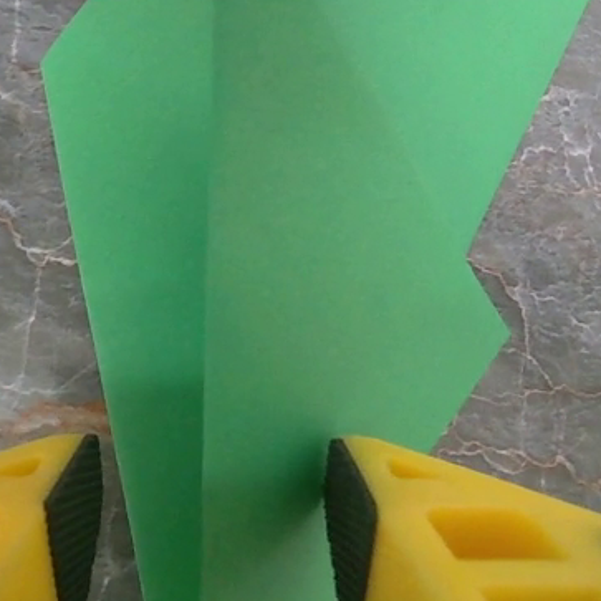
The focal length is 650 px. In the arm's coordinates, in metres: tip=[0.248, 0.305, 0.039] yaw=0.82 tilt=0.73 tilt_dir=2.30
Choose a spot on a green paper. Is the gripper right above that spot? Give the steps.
Green paper: at (128, 70)
Where the gripper would land: (215, 464)
Error right in the image ~ -0.017 m
Error up in the image ~ 0.074 m
Image right, in the arm's axes = (cos(yaw), sin(yaw)) = (cos(0.82), sin(0.82)) = (0.682, 0.731)
Image up, in the arm's axes = (-sin(yaw), cos(yaw)) = (-0.731, 0.682)
Move = error right * image right + error up * image up = -0.017 * (0.682, 0.731) + 0.074 * (-0.731, 0.682) = (-0.066, 0.038) m
Goal = tip + move = (0.248, 0.305) + (-0.066, 0.038) = (0.182, 0.343) m
Distance to move = sqrt((-0.066)**2 + 0.038**2) = 0.076 m
Lined up (within 0.02 m)? 0.076 >= 0.02, so no
